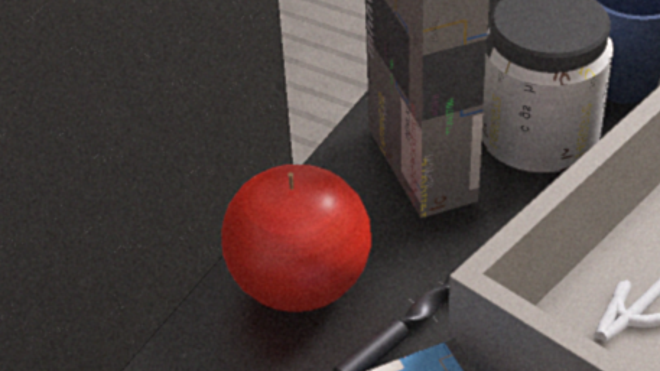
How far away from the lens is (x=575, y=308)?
69.0cm

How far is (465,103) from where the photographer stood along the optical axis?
699 millimetres

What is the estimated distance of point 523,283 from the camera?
0.664m

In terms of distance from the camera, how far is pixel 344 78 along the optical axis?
1876 millimetres

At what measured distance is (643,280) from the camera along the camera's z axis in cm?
70.2

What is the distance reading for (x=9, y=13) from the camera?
37.62 inches

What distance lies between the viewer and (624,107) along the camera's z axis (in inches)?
32.12

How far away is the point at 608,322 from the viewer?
0.673 meters
